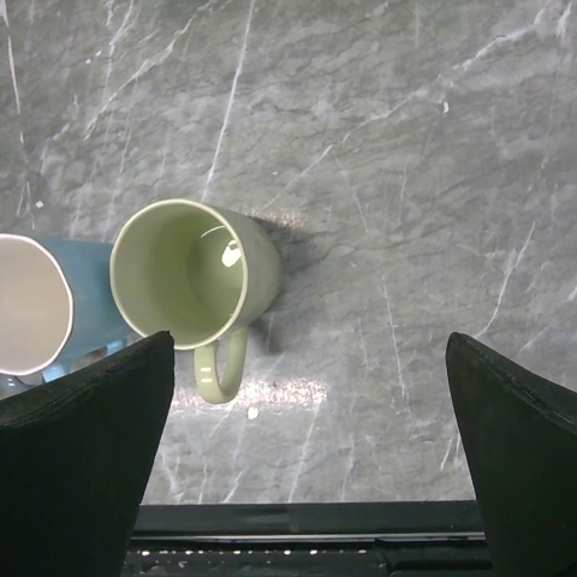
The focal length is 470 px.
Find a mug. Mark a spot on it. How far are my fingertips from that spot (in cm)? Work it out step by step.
Where the fingertips would meet: at (309, 344), depth ≈ 14.9 cm
Mug: at (33, 307), depth ≈ 30.2 cm
Ahead = object depth - fingertip depth = 30.2 - 14.9 = 15.3 cm
Right of the fingertips ≈ -18.4 cm
Down from the fingertips ≈ -0.5 cm
Distance = √(ahead² + right² + down²) = √(15.3² + (-18.4)² + (-0.5)²) = 23.9 cm
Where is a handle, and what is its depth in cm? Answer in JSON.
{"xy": [214, 391], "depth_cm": 28.5}
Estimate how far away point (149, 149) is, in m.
0.366
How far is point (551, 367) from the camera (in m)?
0.324
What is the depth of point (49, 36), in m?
0.376
